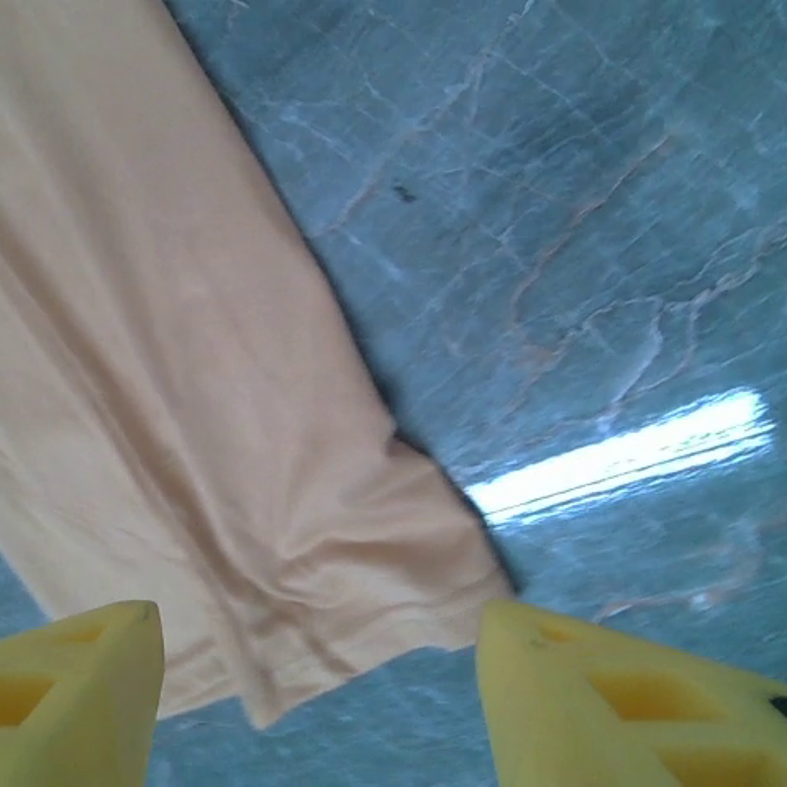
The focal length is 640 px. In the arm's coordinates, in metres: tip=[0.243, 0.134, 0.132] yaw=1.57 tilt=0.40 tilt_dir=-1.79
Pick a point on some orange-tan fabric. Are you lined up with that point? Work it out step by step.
Orange-tan fabric: pixel (35, 217)
Where the gripper would land: (466, 371)
Error right in the image ≈ -0.158 m
Error up in the image ≈ 0.041 m
Image right, in the arm's axes = (cos(yaw), sin(yaw)) = (cos(1.57), sin(1.57)) = (0.001, 1.000)
Image up, in the arm's axes = (-sin(yaw), cos(yaw)) = (-1.000, 0.001)
Move = error right × image right + error up × image up = -0.158 × (0.001, 1.000) + 0.041 × (-1.000, 0.001) = (-0.041, -0.158) m
Target = tip + move = (0.243, 0.134) + (-0.041, -0.158) = (0.202, -0.024) m
Distance to move = √((-0.041)² + (-0.158)²) = 0.163 m
Lined up (within 0.02 m)? 0.163 ≥ 0.02, so no
